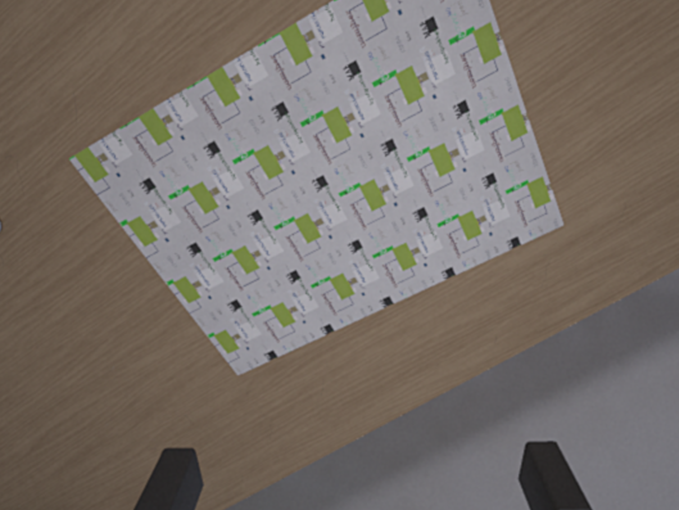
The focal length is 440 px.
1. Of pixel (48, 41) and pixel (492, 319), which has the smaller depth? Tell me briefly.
Pixel (48, 41), it seems.
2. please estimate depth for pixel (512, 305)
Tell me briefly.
Approximately 13.9 in.
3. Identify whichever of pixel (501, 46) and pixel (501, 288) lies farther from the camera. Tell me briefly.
I think pixel (501, 288).
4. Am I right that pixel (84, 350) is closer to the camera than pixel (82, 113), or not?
no
